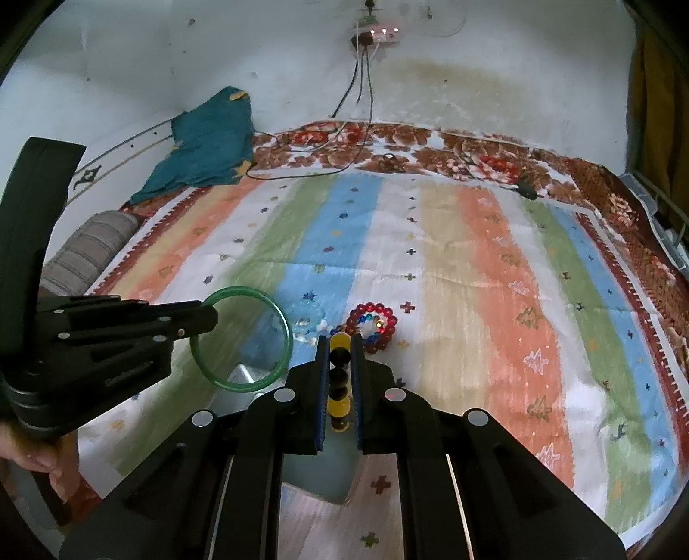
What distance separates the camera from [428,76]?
0.684 metres

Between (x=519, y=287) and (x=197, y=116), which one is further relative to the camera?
(x=197, y=116)

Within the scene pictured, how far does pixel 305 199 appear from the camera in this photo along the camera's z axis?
1.950 ft

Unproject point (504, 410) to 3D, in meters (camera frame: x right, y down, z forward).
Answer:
(0.180, 0.145, 0.231)

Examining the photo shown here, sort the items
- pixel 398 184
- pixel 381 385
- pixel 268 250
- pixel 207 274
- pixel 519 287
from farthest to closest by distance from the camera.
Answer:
1. pixel 398 184
2. pixel 268 250
3. pixel 207 274
4. pixel 519 287
5. pixel 381 385

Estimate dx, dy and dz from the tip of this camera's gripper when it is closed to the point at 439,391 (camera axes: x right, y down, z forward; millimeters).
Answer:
(103, 84, 131)

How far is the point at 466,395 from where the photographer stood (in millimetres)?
252

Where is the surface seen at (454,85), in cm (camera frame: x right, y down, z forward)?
(38.4, -68.4, 67.9)

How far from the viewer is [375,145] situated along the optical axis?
2.648 ft

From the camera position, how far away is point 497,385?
255 mm

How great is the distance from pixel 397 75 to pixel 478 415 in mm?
1012

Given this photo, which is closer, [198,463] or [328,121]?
[198,463]

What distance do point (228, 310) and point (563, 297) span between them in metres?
0.548

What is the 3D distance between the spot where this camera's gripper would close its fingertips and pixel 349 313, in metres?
0.221

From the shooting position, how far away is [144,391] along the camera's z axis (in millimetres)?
252

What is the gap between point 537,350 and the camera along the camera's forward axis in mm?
277

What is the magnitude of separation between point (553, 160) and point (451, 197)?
0.566m

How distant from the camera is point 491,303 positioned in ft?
1.110

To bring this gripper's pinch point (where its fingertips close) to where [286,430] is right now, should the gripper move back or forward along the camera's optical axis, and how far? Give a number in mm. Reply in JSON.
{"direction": "back", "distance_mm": 63}

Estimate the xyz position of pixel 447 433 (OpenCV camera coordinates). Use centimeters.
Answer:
(3.0, 4.4, 6.3)

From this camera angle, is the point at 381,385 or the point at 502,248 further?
the point at 502,248

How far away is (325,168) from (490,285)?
0.579 meters

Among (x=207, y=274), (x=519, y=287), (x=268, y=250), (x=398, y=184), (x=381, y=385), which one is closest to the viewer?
(x=381, y=385)

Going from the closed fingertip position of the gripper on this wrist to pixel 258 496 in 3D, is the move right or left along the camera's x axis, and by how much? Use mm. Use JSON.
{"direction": "left", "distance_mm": 19}

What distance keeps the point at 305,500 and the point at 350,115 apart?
3.530ft

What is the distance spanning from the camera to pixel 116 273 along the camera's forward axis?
451 mm

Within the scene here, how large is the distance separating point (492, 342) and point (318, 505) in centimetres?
27.5
